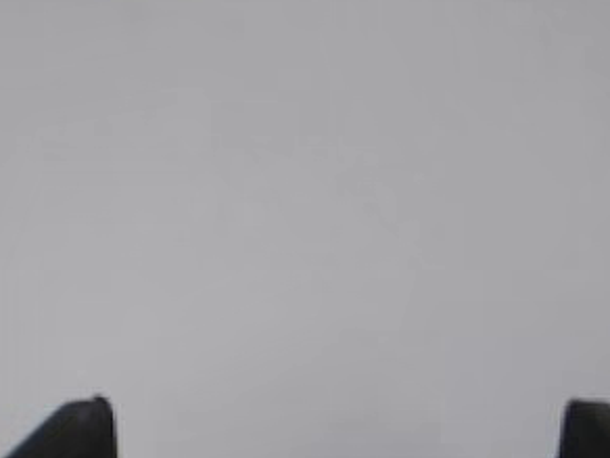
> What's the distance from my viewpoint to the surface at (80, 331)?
34.5 cm
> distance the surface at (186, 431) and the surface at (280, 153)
10.8 cm
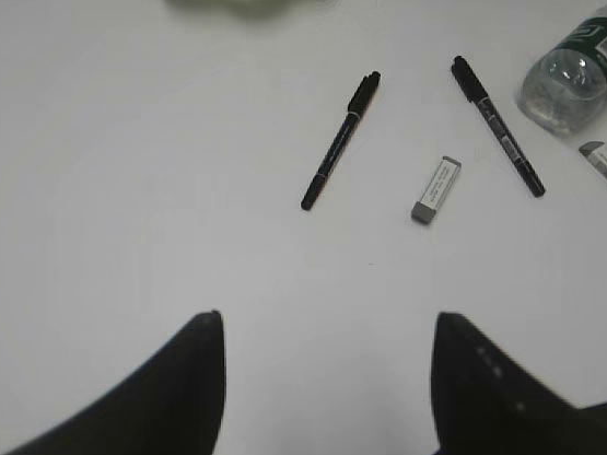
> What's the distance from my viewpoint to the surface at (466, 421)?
9.7 cm
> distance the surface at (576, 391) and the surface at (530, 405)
30.0 cm
